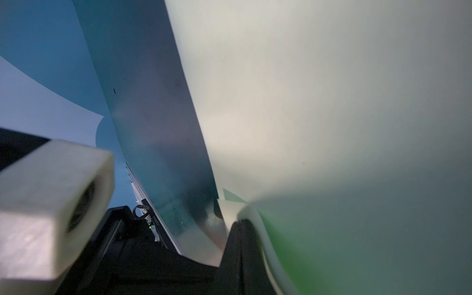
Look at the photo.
[request] how much to move the arm left or right and up or down so it lines up with the paper seen at 332,128
Measure in cm. Just the number. Use signs: + is right and down.
[reply] (2.7, -6.9)
[request] In the image seen by the wrist camera, must the arm shift upward or downward to aim at the blurred white block seen at 51,204?
[reply] up
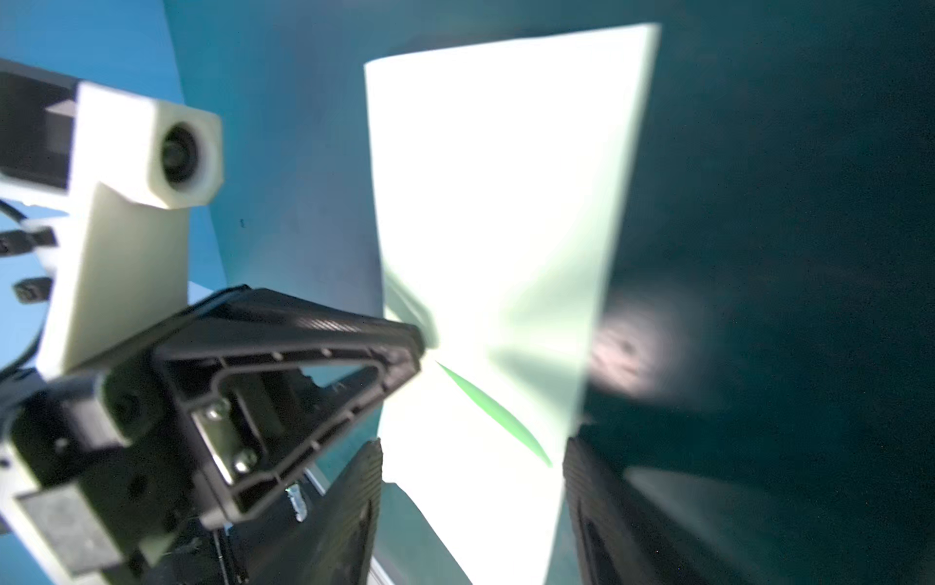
[request] how much to move the arm left or right and up or down so it lines up with the paper seen at 505,203
Measure in cm. Just the number. Positive means right and down.
[reply] (1.2, -6.2)
